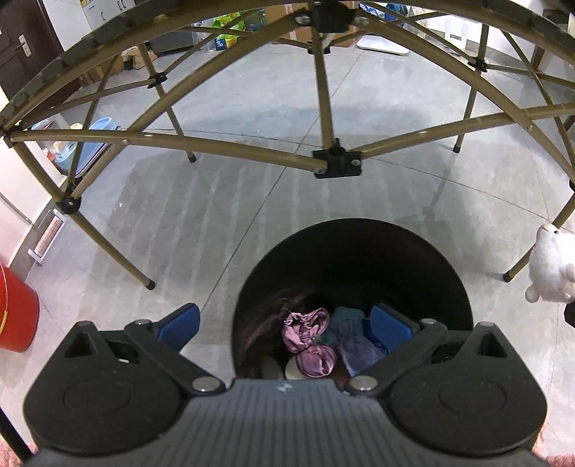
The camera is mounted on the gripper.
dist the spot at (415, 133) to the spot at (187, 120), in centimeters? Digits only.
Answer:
97.2
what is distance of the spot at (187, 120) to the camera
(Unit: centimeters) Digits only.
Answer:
95.6
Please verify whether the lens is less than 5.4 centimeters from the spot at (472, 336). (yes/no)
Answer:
no
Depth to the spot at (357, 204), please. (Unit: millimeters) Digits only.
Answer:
621
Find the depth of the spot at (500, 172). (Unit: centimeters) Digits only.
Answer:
61.9
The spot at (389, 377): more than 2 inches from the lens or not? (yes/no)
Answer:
yes
